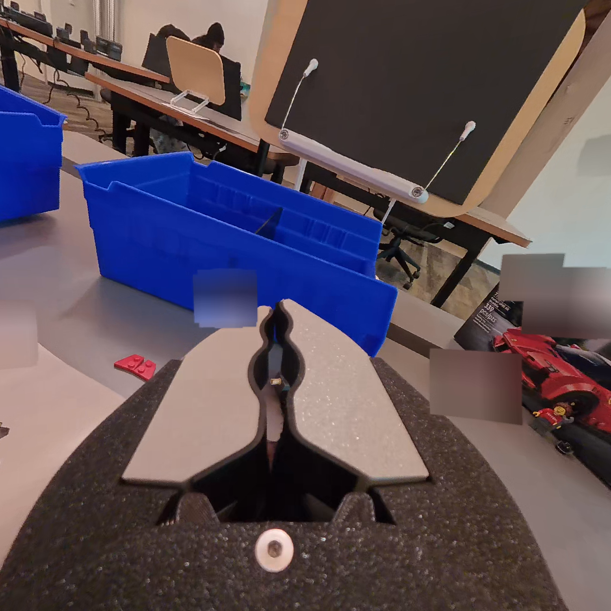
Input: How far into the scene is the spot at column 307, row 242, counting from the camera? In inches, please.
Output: 18.1 in
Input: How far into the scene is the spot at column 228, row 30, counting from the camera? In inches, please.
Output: 166.2 in
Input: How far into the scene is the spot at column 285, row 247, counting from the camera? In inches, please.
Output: 10.1 in
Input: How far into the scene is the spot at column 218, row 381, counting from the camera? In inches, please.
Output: 3.3 in
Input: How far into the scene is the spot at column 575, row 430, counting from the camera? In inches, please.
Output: 14.0 in
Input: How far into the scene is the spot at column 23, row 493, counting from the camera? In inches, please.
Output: 5.3 in
